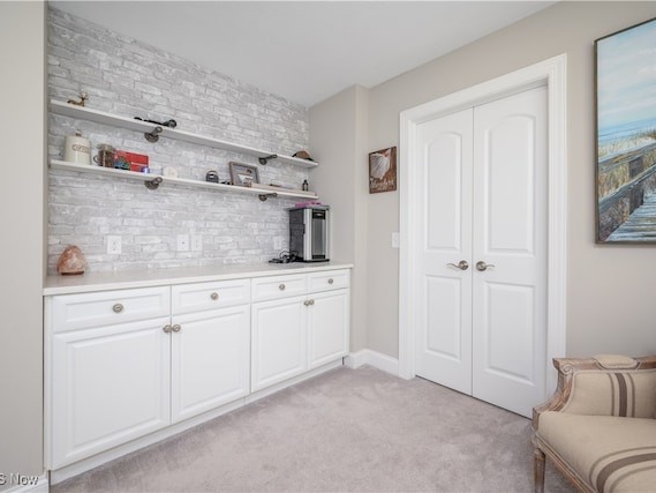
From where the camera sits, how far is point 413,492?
140 centimetres

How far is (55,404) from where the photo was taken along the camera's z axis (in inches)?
58.4

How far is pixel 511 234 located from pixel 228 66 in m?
2.43

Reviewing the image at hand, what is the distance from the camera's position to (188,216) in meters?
2.46

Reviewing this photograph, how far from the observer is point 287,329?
2346mm

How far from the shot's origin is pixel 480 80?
2116mm

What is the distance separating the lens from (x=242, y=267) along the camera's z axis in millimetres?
2483

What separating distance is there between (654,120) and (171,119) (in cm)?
285

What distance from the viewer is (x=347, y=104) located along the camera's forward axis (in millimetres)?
2847

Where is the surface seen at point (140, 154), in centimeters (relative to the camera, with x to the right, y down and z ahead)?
(-129, -63, 225)

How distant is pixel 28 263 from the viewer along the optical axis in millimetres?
1396

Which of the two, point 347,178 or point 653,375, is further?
point 347,178

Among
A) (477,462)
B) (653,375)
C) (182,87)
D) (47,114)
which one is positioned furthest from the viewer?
(182,87)

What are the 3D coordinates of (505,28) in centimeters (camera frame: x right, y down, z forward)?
(114, -140, 199)

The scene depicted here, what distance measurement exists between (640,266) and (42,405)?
286 centimetres

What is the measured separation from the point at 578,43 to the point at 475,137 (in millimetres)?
707

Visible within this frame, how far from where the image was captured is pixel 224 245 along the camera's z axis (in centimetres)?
264

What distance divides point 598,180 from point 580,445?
1.29 meters

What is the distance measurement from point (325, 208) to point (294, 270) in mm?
798

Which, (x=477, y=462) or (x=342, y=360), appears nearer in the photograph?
(x=477, y=462)

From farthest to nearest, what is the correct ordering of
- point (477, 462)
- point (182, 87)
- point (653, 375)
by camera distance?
point (182, 87), point (477, 462), point (653, 375)

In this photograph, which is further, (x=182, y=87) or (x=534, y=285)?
(x=182, y=87)

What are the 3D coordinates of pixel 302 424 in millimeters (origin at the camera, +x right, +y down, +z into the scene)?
(-150, 1079, 1944)
